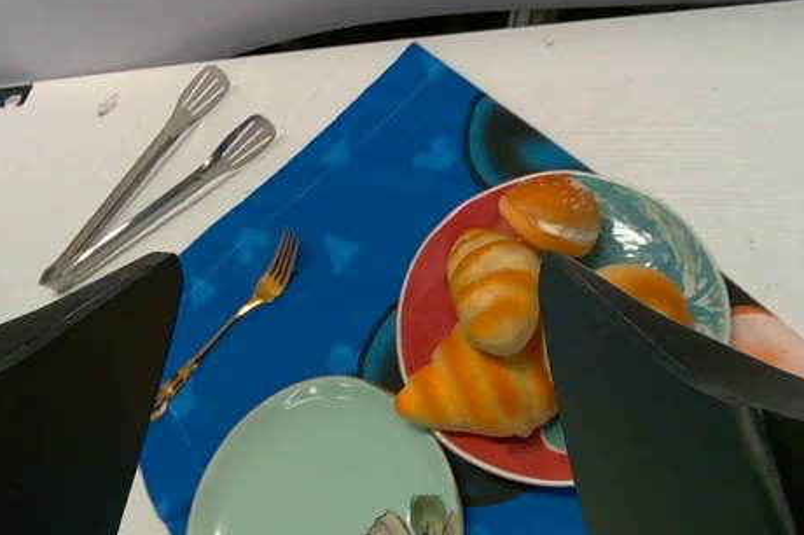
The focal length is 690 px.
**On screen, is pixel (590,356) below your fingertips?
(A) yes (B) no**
A

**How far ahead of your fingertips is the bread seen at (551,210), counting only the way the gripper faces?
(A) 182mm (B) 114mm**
A

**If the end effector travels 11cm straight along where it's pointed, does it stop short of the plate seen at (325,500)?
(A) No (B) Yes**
A

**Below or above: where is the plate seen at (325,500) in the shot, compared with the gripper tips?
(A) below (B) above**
A

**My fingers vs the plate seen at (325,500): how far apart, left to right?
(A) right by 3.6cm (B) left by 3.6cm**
B

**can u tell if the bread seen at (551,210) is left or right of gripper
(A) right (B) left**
A

